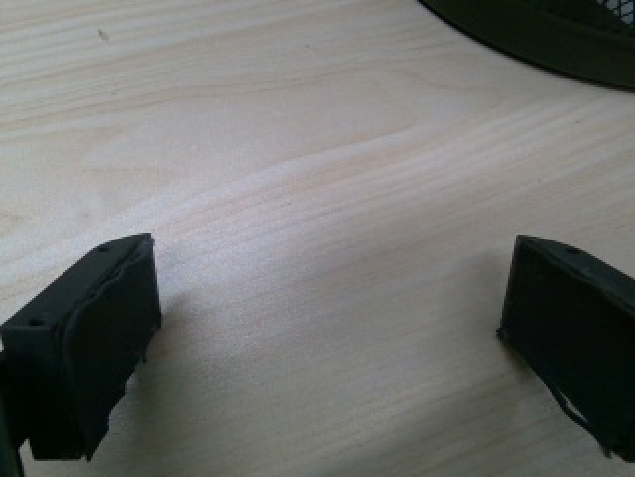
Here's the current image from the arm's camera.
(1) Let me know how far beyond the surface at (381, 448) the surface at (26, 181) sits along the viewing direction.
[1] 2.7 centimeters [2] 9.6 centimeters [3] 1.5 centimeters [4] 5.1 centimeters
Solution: [1] 2.7 centimeters
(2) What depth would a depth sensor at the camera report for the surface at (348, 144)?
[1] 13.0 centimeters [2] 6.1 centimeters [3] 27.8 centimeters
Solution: [1] 13.0 centimeters
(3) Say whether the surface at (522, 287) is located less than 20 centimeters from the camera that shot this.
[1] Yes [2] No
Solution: [1] Yes
